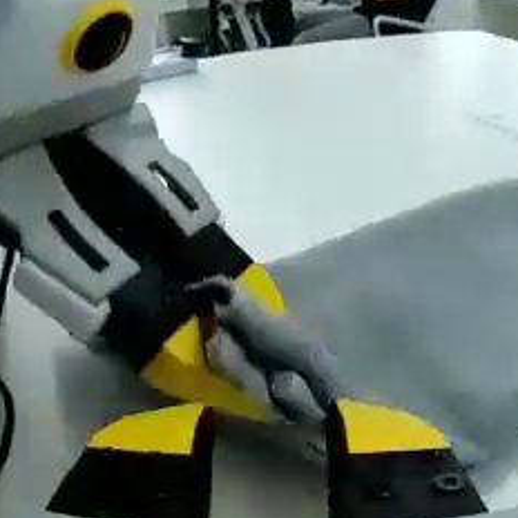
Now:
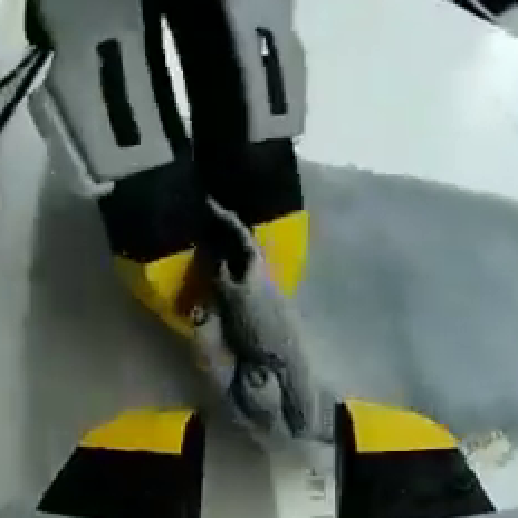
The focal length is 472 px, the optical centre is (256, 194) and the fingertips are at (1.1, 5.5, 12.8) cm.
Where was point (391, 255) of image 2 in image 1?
[383, 302]
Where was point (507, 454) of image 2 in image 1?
out of view
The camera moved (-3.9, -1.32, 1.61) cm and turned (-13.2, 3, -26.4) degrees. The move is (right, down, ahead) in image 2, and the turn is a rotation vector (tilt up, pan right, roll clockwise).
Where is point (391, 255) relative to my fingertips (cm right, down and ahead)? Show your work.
In image 1: (383, 302)
Lens distortion: small
Corrected for the turn = (383, 302) rotated by (13.2, -3, 26.4) degrees = (319, 232)
Parallax in x = 319 - 391 = -72 px
Pixels from centre = 319 - 256 = 63 px
Depth = (focal length · move right - pixels from centre · move ahead) / parallax = (472 · (-3.9) - 63 · 1.61) / (-72) = (-1840.8 - 101.43) / (-72) = -1942.23 / (-72) = 27.0 cm
Right of the camera ≈ 8.0 cm
Down from the camera ≈ 3.6 cm
From the fingertips = (right, down, depth) - fingertips = (8.0, 3.6, 27.0) - (1.1, 5.5, 12.8) = (6.9, -1.9, 14.2) cm
Between the fingers? no
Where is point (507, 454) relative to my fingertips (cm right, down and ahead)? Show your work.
In image 1: out of view, so can't triangulate
Depth by eye ≈ 20.3 cm
Right of the camera ≈ 13.8 cm
Down from the camera ≈ 14.3 cm
From the fingertips = (right, down, depth) - fingertips = (13.8, 14.3, 20.3) - (1.1, 5.5, 12.8) = (12.7, 8.8, 7.5) cm
Between the fingers? no
